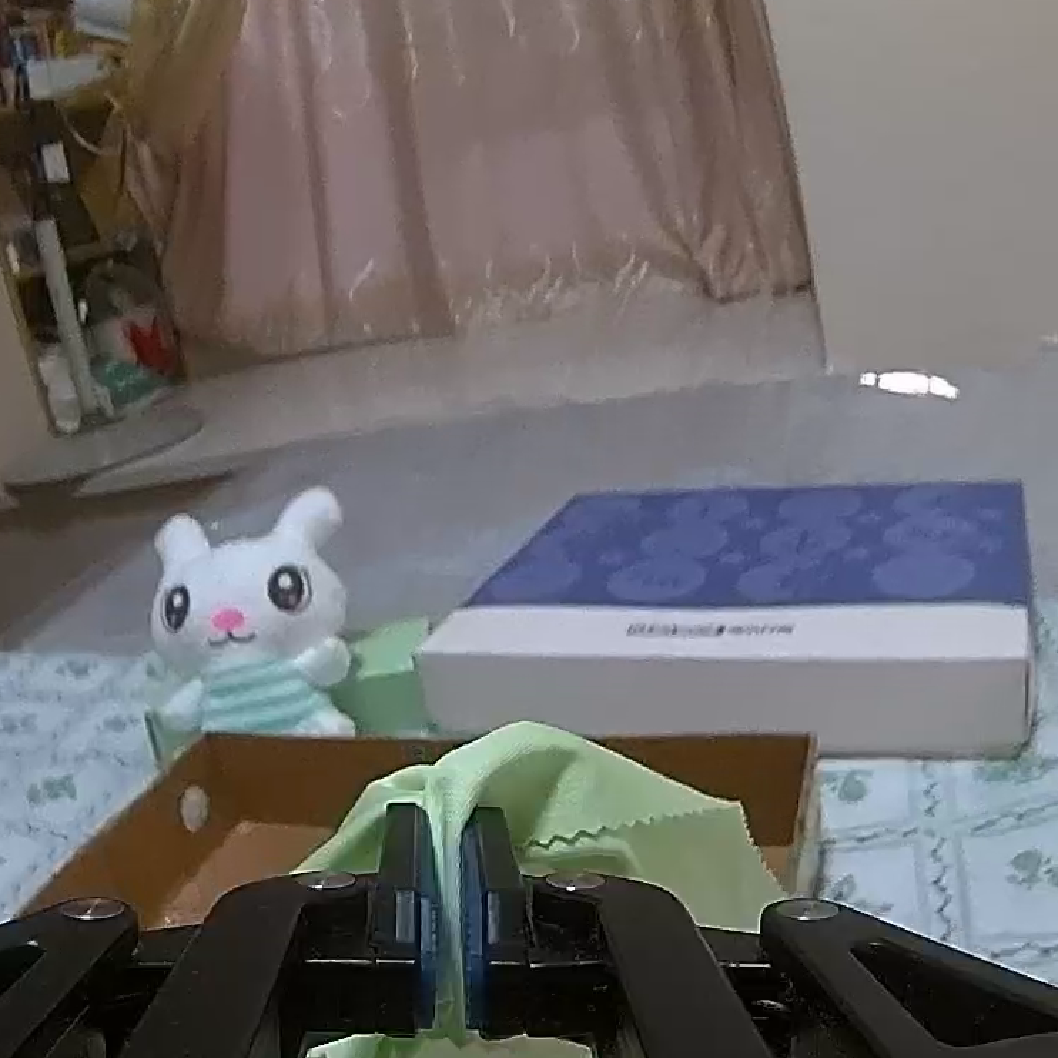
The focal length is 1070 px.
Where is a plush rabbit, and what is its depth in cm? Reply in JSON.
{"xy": [248, 616], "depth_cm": 62.8}
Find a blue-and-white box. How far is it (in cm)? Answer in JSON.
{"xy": [859, 616], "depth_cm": 55.8}
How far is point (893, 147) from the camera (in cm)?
116.9
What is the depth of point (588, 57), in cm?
192.6
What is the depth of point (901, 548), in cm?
62.7
